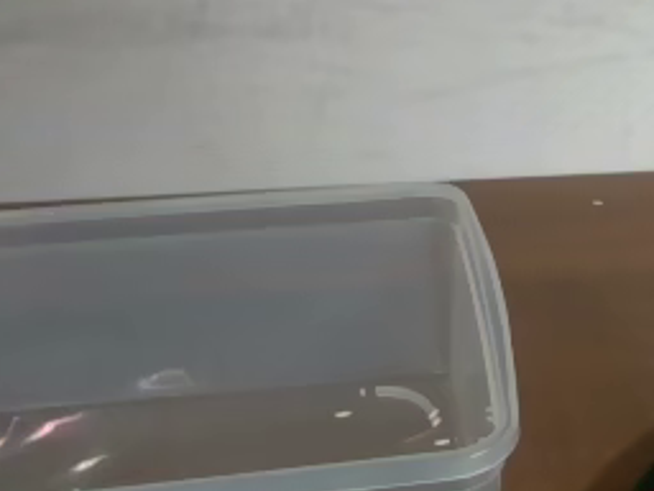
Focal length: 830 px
Operator: How far is the spot at pixel (x=645, y=430) from where the picture was taken? Use a full sentence.
Robot: Along the camera's viewing axis, the spot at pixel (x=645, y=430) is 35.4 cm out.
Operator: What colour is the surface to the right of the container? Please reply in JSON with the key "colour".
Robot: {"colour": "brown"}
Operator: Find how much deeper the spot at pixel (x=642, y=106) is than the spot at pixel (x=174, y=318) in this image. Use a full sentence.
Robot: Along the viewing axis, the spot at pixel (x=642, y=106) lies beyond the spot at pixel (x=174, y=318) by 17.9 cm.
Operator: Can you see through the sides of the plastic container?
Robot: Yes, somewhat.
Operator: Please report the distance between the lens and the tub at pixel (x=103, y=428). Use a full sentence.
Robot: The z-distance from the camera to the tub at pixel (x=103, y=428) is 41.0 cm.
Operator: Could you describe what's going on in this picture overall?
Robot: A translucent plastic container with rounded corners sits on a brown surface, with its left side running out of view. Behind it is a pale grey-white background, and shiny reflections show near the bottom of the container. The image is a little blurry.
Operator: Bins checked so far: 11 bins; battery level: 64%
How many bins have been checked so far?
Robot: So far, 11 bins have been checked.
